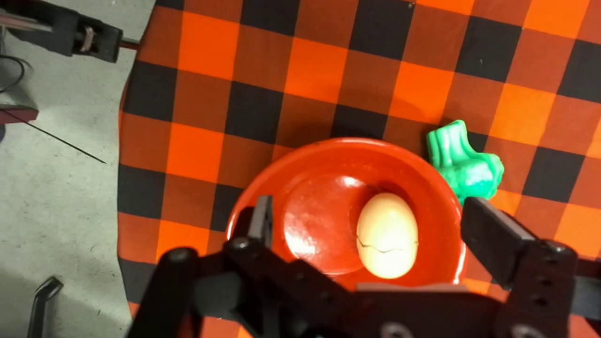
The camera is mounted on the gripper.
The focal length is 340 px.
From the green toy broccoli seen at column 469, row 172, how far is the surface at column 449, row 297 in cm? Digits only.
15.4
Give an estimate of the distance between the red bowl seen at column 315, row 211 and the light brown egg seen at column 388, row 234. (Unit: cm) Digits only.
6.5
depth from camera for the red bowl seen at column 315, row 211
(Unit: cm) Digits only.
28.3
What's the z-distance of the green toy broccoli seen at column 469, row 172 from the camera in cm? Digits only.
22.7
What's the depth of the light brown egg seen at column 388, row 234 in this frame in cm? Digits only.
24.3
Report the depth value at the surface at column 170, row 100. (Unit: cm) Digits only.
26.3
